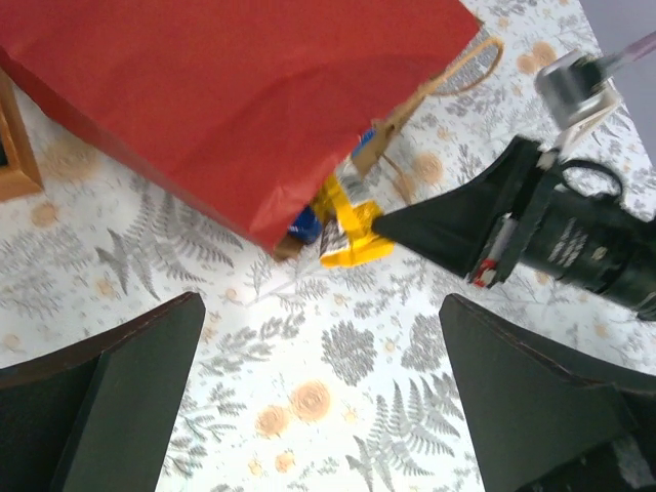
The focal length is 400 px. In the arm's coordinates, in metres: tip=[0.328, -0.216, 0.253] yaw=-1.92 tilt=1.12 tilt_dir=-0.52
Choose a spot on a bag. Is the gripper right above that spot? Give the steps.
Bag: pixel (236, 103)
Going straight down, the gripper lands at: (241, 323)
Gap right in the image ≈ -0.027 m
Gap up in the image ≈ 0.141 m
Image right, in the arm's axes = (cos(yaw), sin(yaw)) = (cos(-1.92), sin(-1.92)) = (-0.342, -0.940)
Image up, in the arm's axes = (-sin(yaw), cos(yaw)) = (0.940, -0.342)
Move = gap right × image right + gap up × image up = -0.027 × (-0.342, -0.940) + 0.141 × (0.940, -0.342) = (0.142, -0.023) m
Goal = tip + move = (0.328, -0.216) + (0.142, -0.023) = (0.470, -0.239) m
Distance to move = √(0.142² + (-0.023)²) = 0.144 m
Lined up (within 0.02 m)? 0.144 ≥ 0.02, so no
